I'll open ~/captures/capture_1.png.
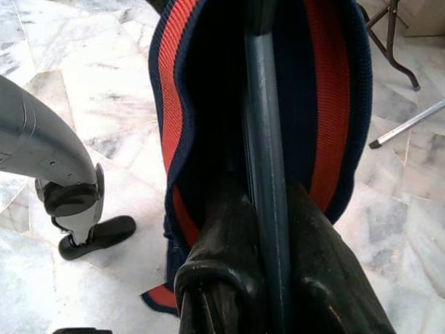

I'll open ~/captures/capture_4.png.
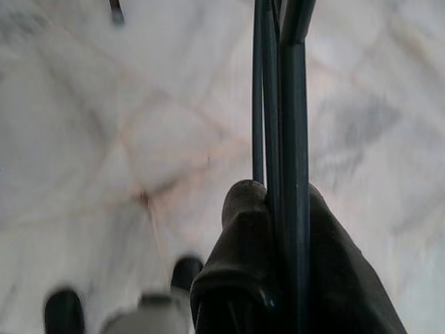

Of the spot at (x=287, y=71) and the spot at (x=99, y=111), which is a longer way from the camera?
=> spot at (x=99, y=111)
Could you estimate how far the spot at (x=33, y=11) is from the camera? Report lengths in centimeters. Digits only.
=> 71.9
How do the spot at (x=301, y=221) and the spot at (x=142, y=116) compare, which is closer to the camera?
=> spot at (x=301, y=221)
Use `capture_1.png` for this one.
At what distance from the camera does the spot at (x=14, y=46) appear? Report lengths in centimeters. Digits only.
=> 114.5
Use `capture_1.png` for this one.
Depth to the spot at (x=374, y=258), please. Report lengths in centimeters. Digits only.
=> 85.0
